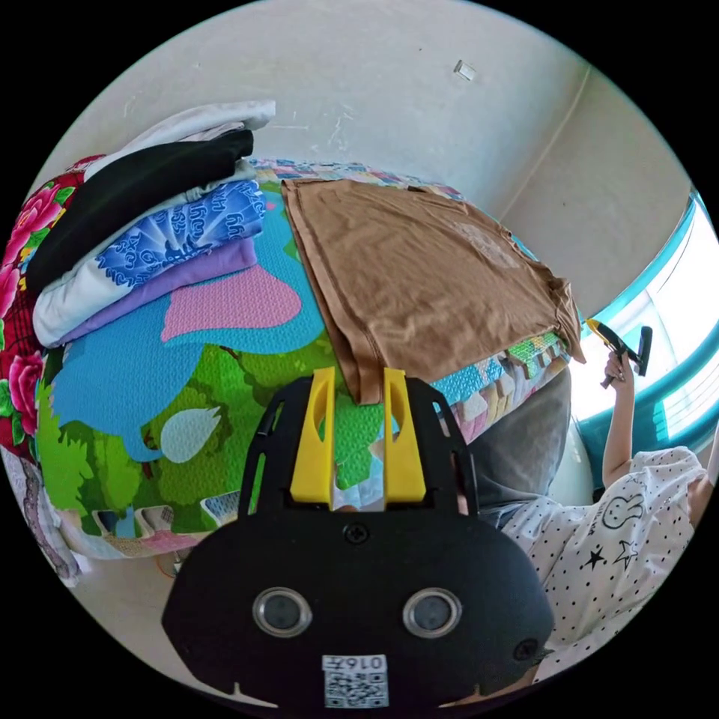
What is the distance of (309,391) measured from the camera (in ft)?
0.328

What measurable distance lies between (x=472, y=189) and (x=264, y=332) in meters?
1.536

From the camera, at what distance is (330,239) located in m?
0.307

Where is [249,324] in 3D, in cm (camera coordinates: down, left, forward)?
(-4.4, 12.0, 20.5)

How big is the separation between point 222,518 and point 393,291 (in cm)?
32.4

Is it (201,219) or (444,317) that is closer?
(201,219)

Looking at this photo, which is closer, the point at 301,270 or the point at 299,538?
the point at 299,538

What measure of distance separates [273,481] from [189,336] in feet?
0.679

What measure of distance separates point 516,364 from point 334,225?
39.1 centimetres

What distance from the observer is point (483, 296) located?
32.3 centimetres

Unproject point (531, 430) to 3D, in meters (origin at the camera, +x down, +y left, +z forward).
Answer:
(0.152, -0.402, 0.388)

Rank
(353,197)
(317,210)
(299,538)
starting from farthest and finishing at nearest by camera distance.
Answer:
(353,197) → (317,210) → (299,538)

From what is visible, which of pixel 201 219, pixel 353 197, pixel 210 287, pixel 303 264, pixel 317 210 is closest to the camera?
pixel 201 219

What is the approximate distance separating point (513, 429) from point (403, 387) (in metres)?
0.484

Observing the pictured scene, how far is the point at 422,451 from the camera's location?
7.4 cm

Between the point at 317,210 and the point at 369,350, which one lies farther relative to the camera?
the point at 317,210

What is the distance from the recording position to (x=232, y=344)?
0.624 feet

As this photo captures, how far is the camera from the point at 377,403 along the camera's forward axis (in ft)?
0.660

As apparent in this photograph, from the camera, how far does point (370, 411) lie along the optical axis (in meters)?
0.197

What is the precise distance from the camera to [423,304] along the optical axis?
27.4 cm

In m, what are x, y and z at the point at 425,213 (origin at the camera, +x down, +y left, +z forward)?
(-0.404, -0.171, 0.461)

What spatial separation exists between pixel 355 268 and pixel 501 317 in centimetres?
25.4

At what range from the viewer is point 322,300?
24.3 cm
